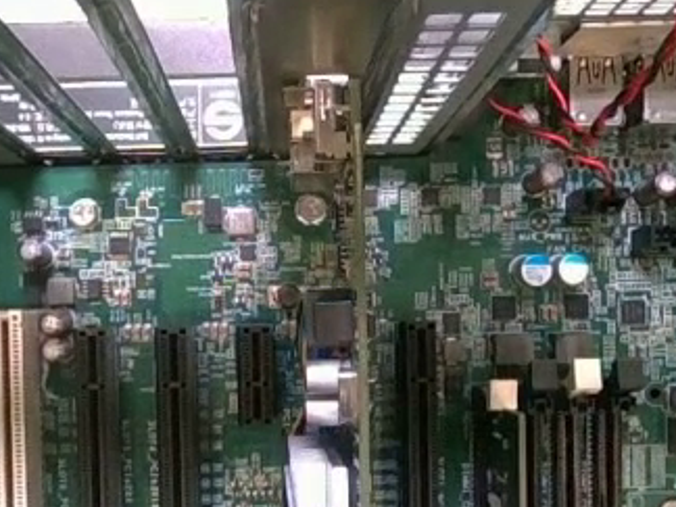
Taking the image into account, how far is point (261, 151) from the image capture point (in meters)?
0.208

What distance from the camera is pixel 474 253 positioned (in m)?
0.215

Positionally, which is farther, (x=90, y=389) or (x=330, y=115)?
(x=90, y=389)

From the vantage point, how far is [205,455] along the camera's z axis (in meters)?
0.206

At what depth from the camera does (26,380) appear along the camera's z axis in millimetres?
195

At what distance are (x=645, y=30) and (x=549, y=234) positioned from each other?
0.172ft

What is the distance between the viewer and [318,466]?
15.2 centimetres

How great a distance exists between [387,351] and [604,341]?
0.056m

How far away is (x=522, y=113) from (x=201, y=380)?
0.337 feet

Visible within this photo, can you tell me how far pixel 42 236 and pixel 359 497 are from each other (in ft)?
0.358

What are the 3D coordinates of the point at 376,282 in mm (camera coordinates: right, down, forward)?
(10, 8, 212)

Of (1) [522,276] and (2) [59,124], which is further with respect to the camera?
(1) [522,276]

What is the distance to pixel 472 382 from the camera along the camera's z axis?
0.695 ft

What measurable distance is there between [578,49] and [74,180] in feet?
0.409

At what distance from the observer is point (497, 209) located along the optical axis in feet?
0.710

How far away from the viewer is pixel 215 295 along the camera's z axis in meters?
0.209

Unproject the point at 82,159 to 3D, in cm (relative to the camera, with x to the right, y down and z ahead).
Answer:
(-6.5, -2.4, 20.8)

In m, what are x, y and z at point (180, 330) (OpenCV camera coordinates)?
(-0.040, 0.020, 0.207)

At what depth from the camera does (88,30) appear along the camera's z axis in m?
0.130

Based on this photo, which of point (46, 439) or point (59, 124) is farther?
point (46, 439)

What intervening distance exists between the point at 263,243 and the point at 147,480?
68 millimetres
